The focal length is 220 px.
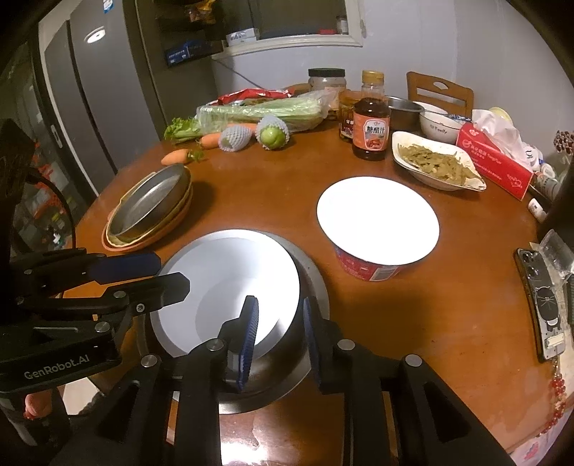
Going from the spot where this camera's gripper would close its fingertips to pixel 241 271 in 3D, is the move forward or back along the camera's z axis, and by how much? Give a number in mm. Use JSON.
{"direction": "forward", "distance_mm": 44}

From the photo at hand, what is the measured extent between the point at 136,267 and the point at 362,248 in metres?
0.166

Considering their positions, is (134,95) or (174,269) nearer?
(174,269)

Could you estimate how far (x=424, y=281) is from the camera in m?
0.180

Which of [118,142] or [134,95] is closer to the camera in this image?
[134,95]

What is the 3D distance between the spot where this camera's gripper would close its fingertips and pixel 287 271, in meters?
0.023

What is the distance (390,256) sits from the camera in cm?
14.5

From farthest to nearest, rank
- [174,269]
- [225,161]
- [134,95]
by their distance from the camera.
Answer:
1. [134,95]
2. [225,161]
3. [174,269]

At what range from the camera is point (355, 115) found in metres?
0.290

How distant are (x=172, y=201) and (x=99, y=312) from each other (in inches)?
7.05

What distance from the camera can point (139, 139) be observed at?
0.809 metres

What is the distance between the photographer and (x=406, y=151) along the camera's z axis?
1.020 ft

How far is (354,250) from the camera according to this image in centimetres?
15.1

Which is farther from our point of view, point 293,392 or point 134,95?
point 134,95

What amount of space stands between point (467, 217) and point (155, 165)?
0.612 m

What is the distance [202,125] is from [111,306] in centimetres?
48.0

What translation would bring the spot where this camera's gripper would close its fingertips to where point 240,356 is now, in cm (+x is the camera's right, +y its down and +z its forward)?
(-1.7, 0.5, -5.4)

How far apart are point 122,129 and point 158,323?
1.148 meters

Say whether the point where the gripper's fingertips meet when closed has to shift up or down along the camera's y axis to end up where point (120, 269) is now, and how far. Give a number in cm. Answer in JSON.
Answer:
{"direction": "up", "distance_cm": 2.0}

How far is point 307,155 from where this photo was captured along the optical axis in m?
0.357

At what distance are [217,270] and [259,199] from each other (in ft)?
0.466

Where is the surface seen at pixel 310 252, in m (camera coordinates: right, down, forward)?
(0.028, 0.007, 0.221)

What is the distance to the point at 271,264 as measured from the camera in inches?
6.23

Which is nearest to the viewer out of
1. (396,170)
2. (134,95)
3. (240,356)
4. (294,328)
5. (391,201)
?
(240,356)

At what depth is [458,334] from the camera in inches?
5.47

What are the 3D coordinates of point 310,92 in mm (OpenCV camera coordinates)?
(57, -319, 378)

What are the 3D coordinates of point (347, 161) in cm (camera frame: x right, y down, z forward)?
(10.4, -13.6, 33.2)
